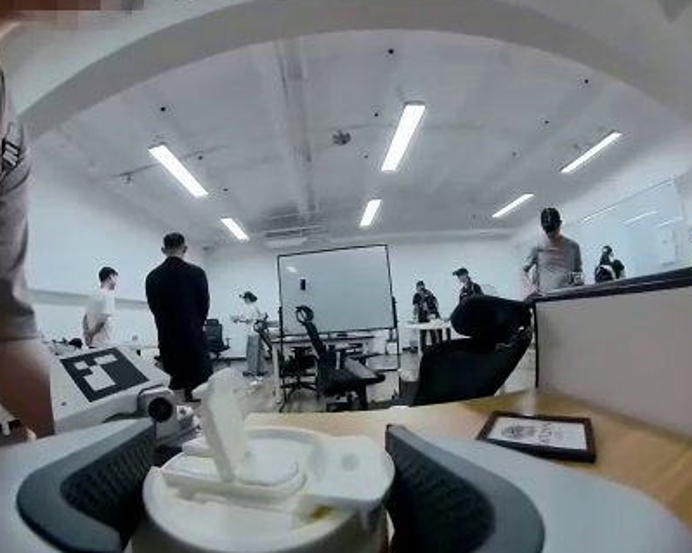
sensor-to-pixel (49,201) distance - 1.86 meters
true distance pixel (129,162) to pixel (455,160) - 5.44 meters
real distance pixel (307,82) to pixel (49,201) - 3.40 meters
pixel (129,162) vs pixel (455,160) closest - pixel (129,162)
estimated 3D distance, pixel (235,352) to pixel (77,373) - 5.84 meters
